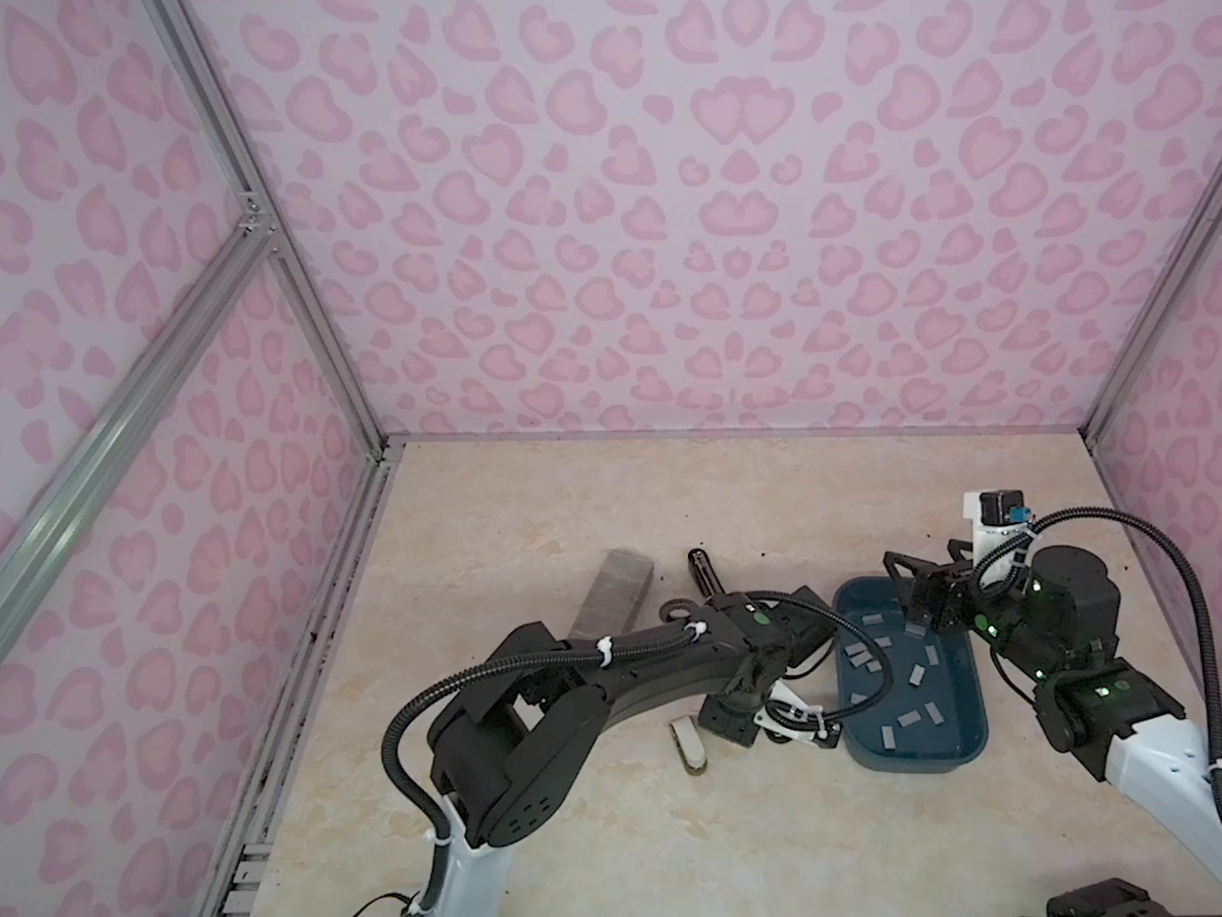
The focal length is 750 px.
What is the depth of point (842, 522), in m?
1.130
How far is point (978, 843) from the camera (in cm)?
83.6
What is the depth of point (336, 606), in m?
1.055
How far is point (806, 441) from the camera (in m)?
1.232
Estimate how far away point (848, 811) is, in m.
0.857
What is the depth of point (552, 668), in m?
0.537
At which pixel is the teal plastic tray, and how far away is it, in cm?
(929, 714), 92.2 cm
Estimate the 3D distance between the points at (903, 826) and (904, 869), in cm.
4.5
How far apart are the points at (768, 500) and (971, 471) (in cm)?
33.7
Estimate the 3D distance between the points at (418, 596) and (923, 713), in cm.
68.8
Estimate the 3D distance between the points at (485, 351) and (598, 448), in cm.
23.1
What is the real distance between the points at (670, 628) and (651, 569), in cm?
43.4
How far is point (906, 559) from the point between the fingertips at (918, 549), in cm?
6.7
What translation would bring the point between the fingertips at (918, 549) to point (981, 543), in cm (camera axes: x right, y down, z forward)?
3.0, -1.2, -10.2
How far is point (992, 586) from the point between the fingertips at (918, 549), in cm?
11.5
